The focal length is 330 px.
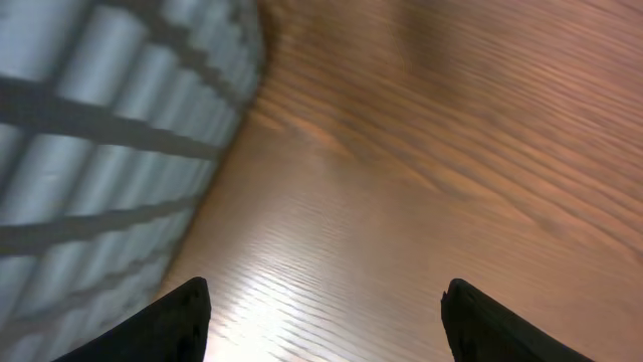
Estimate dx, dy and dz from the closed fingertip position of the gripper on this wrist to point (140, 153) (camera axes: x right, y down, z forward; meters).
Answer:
(-0.070, -0.045, 0.031)

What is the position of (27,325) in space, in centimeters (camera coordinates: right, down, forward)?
(-10.0, 4.9, 11.0)

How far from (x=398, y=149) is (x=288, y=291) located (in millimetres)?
150

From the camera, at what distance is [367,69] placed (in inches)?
10.85

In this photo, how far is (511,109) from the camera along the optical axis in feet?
0.888

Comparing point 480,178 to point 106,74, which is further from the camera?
point 480,178

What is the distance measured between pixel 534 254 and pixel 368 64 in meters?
0.210

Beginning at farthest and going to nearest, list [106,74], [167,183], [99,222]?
[167,183] → [99,222] → [106,74]

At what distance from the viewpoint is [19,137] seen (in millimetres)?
76

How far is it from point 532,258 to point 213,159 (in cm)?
26.5

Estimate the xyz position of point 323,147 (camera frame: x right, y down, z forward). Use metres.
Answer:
(0.000, -0.029, 0.275)

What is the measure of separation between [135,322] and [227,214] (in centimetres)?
21.3

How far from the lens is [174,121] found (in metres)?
0.141

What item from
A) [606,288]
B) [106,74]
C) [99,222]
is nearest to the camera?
[106,74]

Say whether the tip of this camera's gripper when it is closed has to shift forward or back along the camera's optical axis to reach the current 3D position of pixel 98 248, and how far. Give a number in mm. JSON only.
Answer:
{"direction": "forward", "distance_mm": 36}

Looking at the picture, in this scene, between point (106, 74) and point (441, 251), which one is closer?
point (106, 74)

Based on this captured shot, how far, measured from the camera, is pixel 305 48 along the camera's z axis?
0.278m

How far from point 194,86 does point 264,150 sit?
0.133 m

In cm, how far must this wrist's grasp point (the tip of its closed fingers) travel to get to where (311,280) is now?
18.4

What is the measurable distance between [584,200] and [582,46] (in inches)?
5.06

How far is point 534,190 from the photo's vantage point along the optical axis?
0.880ft

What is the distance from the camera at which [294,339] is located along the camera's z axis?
272 millimetres

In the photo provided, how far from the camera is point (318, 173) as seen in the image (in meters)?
0.275

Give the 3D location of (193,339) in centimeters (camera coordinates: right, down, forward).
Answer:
(-3.6, 4.4, 9.0)

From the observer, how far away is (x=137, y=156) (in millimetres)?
126

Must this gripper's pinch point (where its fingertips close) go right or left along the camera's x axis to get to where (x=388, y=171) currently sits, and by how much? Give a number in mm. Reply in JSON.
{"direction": "right", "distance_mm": 56}

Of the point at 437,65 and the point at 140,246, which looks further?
the point at 437,65
